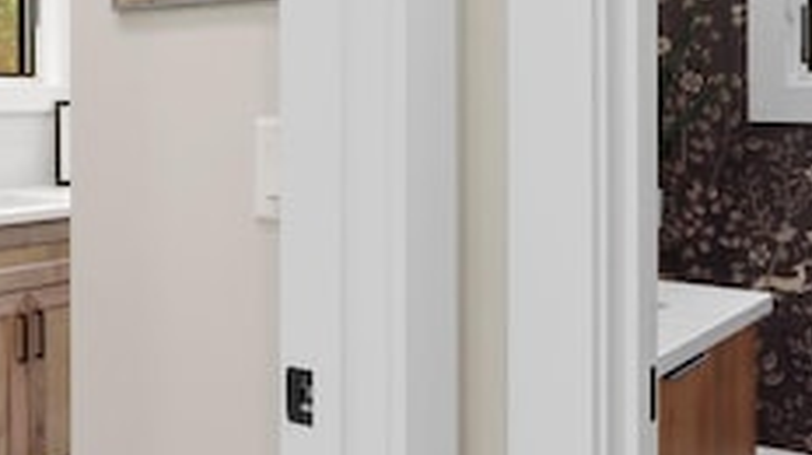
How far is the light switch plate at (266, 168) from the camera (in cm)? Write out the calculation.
Edge pixels: (267, 116), (267, 221)
Physical size: about 10.4 cm
Size in the image = 221 - 116 = 105 px
Focal length: about 1130 px
Depth = focal length * physical size / size in the image = 1130 * 10.4 / 105 = 111.9 cm
